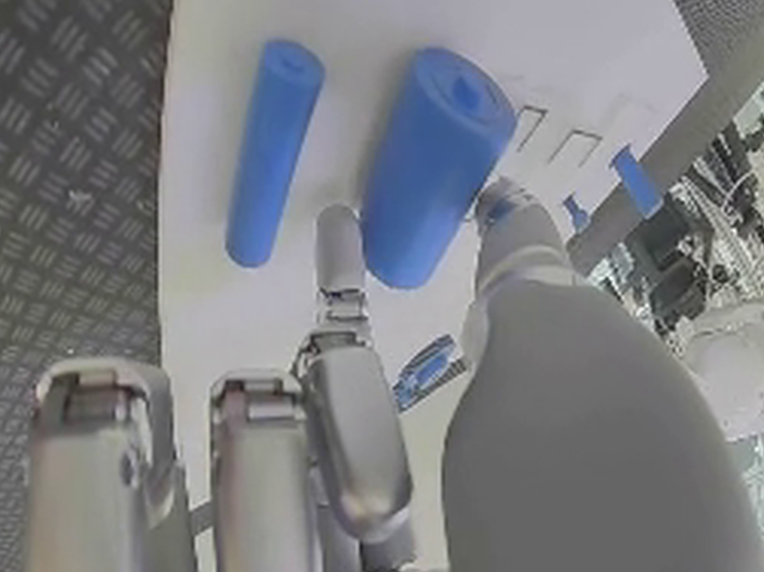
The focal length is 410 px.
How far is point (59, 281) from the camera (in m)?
0.087
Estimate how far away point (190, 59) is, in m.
0.072
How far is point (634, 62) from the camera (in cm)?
18.5
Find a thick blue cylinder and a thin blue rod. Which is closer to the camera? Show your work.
Thick blue cylinder: pixel (436, 162), depth ≈ 10.9 cm
Thin blue rod: pixel (275, 144), depth ≈ 8.5 cm
Compare the depths: 8.5 < 10.9
Closer: thin blue rod
